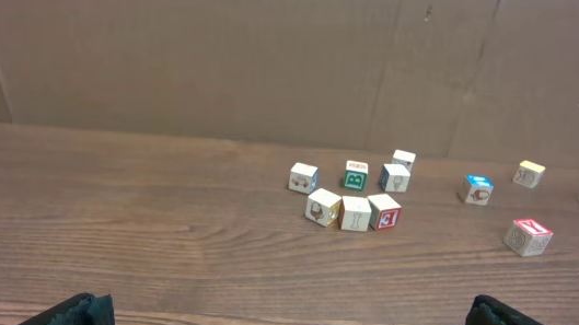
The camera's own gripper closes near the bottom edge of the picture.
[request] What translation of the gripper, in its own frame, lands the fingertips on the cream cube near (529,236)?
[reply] The gripper should go 0.278 m to the right, 0.145 m down and 0.256 m forward.
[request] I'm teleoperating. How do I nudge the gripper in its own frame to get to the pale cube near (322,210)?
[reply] The fingertips will meet the pale cube near (322,210) after a gripper-frame move of 0.052 m to the right, 0.128 m down and 0.284 m forward.
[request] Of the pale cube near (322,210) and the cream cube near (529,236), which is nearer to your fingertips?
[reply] It's the pale cube.
